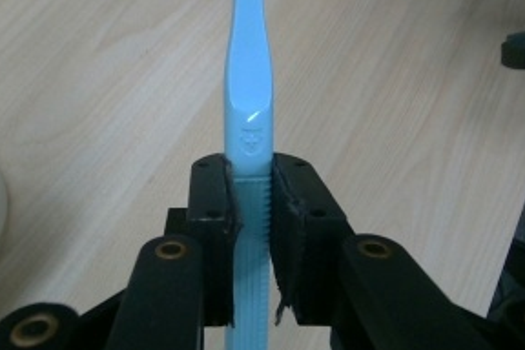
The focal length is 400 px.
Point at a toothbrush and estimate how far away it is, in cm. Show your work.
Position in the image: (247, 66)
Edges: (226, 158), (272, 158)
Size in pixels = 272 - 226 = 46 px
Actual size: about 1.1 cm
Distance from the camera = focal length * actual size / size in pixels = 400 * 1.1 / 46 = 9.6 cm
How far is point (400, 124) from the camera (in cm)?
24.1
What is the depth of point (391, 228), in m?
0.22
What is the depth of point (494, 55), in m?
0.27
